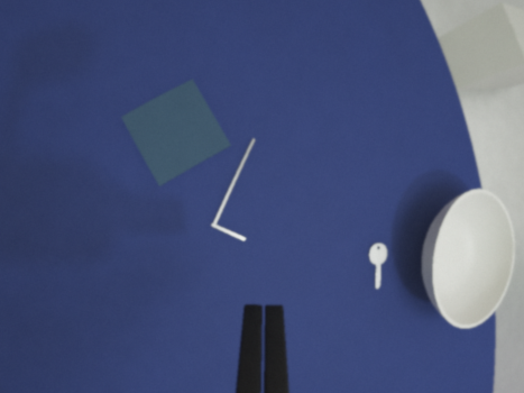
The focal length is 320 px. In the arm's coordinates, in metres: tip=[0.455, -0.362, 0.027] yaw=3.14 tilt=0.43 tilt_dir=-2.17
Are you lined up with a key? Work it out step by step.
Key: pixel (377, 259)
Spot straight below the gripper: (227, 276)
Error right in the image ~ 0.144 m
Error up in the image ~ 0.009 m
Image right, in the arm's axes = (cos(yaw), sin(yaw)) = (cos(3.14), sin(3.14)) = (-1.000, 0.002)
Image up, in the arm's axes = (-sin(yaw), cos(yaw)) = (-0.002, -1.000)
Move = error right * image right + error up * image up = 0.144 * (-1.000, 0.002) + 0.009 * (-0.002, -1.000) = (-0.144, -0.009) m
Goal = tip + move = (0.455, -0.362) + (-0.144, -0.009) = (0.311, -0.371) m
Length of the move = sqrt((-0.144)**2 + (-0.009)**2) = 0.144 m
Lined up (within 0.02 m)? 0.144 >= 0.02, so no
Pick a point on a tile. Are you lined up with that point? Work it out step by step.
Tile: pixel (175, 131)
Spot straight below the gripper: (227, 276)
Error right in the image ~ -0.045 m
Error up in the image ~ 0.119 m
Image right, in the arm's axes = (cos(yaw), sin(yaw)) = (cos(3.14), sin(3.14)) = (-1.000, 0.002)
Image up, in the arm's axes = (-sin(yaw), cos(yaw)) = (-0.002, -1.000)
Move = error right * image right + error up * image up = -0.045 * (-1.000, 0.002) + 0.119 * (-0.002, -1.000) = (0.045, -0.119) m
Goal = tip + move = (0.455, -0.362) + (0.045, -0.119) = (0.500, -0.481) m
Length of the move = sqrt(0.045**2 + (-0.119)**2) = 0.127 m
Lined up (within 0.02 m)? 0.127 >= 0.02, so no
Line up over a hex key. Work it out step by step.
Hex key: pixel (228, 193)
Spot straight below the gripper: (227, 276)
Error right in the image ~ 0.000 m
Error up in the image ~ 0.068 m
Image right, in the arm's axes = (cos(yaw), sin(yaw)) = (cos(3.14), sin(3.14)) = (-1.000, 0.002)
Image up, in the arm's axes = (-sin(yaw), cos(yaw)) = (-0.002, -1.000)
Move = error right * image right + error up * image up = 0.000 * (-1.000, 0.002) + 0.068 * (-0.002, -1.000) = (0.000, -0.068) m
Goal = tip + move = (0.455, -0.362) + (0.000, -0.068) = (0.455, -0.430) m
Length of the move = sqrt(0.000**2 + (-0.068)**2) = 0.068 m
Lined up to begin with (within 0.02 m)? 0.068 >= 0.02, so no
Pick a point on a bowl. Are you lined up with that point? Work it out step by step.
Bowl: pixel (468, 257)
Spot straight below the gripper: (227, 276)
Error right in the image ~ 0.281 m
Error up in the image ~ 0.005 m
Image right, in the arm's axes = (cos(yaw), sin(yaw)) = (cos(3.14), sin(3.14)) = (-1.000, 0.002)
Image up, in the arm's axes = (-sin(yaw), cos(yaw)) = (-0.002, -1.000)
Move = error right * image right + error up * image up = 0.281 * (-1.000, 0.002) + 0.005 * (-0.002, -1.000) = (-0.281, -0.004) m
Goal = tip + move = (0.455, -0.362) + (-0.281, -0.004) = (0.174, -0.366) m
Length of the move = sqrt((-0.281)**2 + (-0.004)**2) = 0.281 m
Lined up (within 0.02 m)? 0.281 >= 0.02, so no
